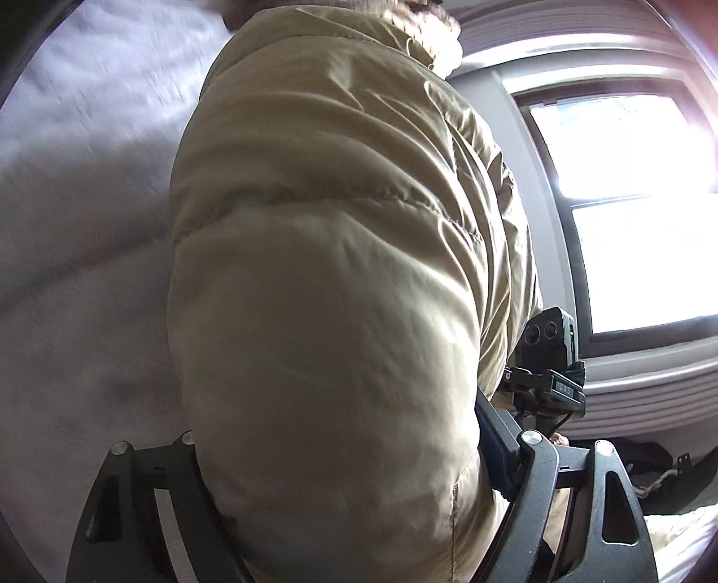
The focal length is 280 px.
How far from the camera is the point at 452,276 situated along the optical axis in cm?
7.6

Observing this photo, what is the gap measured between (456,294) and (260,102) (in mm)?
87

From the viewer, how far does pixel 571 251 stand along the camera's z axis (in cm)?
91.2

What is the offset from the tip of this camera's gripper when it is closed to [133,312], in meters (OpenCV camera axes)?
(-0.161, -0.029, 0.016)

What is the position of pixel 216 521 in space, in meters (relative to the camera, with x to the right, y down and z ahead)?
(-0.038, 0.057, 0.048)

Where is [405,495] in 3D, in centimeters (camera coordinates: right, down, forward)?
(1.2, 5.1, 6.0)

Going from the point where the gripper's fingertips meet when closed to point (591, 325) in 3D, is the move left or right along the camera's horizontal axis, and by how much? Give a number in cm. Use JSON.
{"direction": "right", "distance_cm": 97.5}

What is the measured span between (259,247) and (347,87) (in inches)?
2.50

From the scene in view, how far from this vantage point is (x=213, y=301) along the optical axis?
0.066 m

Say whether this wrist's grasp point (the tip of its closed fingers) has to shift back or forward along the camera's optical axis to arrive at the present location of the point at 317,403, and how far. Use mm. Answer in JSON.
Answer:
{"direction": "back", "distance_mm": 70}

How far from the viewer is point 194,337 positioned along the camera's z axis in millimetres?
67

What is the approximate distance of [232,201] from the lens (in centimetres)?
6.7

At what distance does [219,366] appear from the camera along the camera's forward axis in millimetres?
63

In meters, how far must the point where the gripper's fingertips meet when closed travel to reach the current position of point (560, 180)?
1.338

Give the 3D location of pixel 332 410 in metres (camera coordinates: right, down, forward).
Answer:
(-0.007, 0.025, 0.061)

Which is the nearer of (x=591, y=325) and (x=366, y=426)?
(x=366, y=426)

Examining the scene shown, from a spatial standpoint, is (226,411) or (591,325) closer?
(226,411)

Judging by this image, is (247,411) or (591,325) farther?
(591,325)

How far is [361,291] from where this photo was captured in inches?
2.59

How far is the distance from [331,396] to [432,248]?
0.150 ft

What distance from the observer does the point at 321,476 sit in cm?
5.8

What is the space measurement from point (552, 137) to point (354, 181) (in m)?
1.485

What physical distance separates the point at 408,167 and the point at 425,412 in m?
0.067

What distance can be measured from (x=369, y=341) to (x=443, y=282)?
0.027 metres

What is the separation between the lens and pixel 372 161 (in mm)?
68
